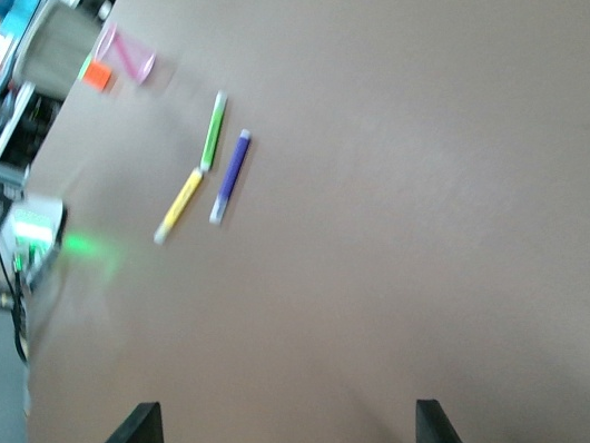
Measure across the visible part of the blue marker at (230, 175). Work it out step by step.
Actual size ≈ 13.4 cm
Endpoints: (213, 222), (247, 132)
Size in pixels = sqrt((247 - 213)^2 + (222 - 132)^2) = 96 px
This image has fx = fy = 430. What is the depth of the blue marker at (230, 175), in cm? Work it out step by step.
Depth = focal length * actual size / size in pixels = 430 * 13.4 / 96 = 60.0 cm
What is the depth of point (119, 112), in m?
1.055
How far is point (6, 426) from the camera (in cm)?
81.6
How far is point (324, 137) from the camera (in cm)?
49.4
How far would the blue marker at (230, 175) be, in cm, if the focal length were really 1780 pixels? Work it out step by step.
Depth = focal length * actual size / size in pixels = 1780 * 13.4 / 96 = 248.5 cm
